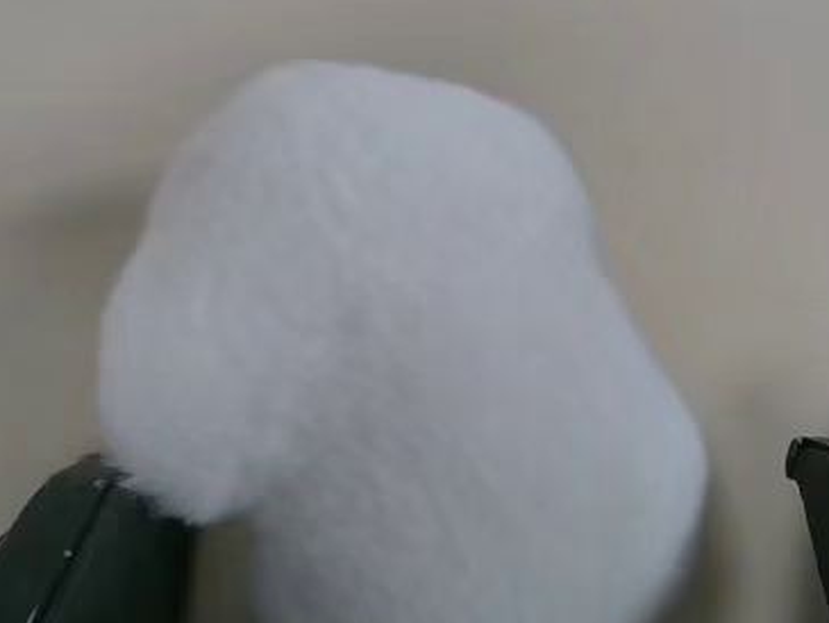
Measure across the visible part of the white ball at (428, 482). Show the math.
Real size ≈ 4.5 cm
Edges: (251, 568), (660, 371)
Size in pixels = √((660 - 251)² + (568 - 371)²) = 454 px
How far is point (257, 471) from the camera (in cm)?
7.9
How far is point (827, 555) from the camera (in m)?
0.10
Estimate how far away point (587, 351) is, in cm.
8.6
